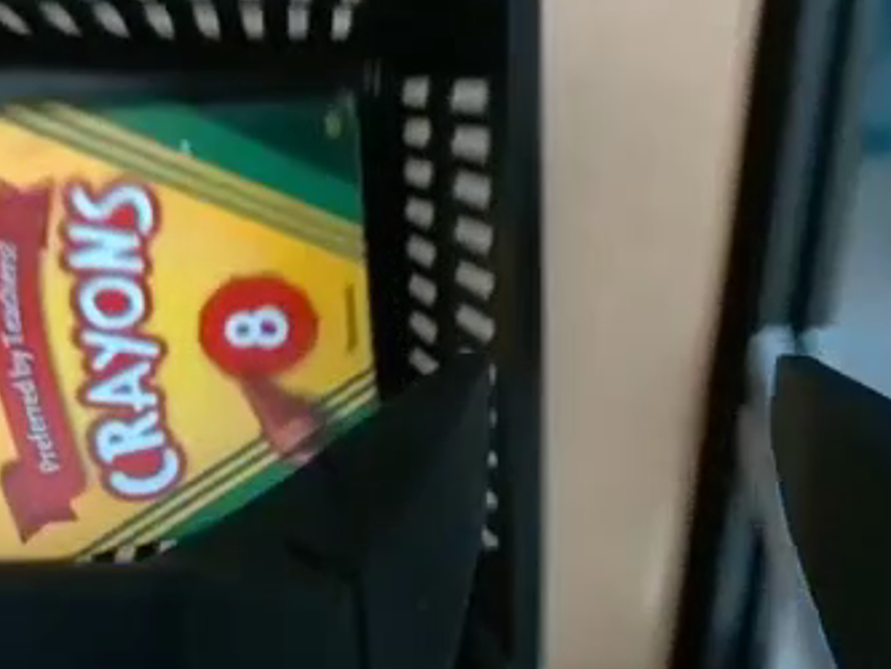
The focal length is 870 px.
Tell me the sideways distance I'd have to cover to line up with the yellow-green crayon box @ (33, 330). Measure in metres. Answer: 0.090 metres to the left
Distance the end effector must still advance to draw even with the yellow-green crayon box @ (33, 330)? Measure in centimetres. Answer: 2.4 centimetres
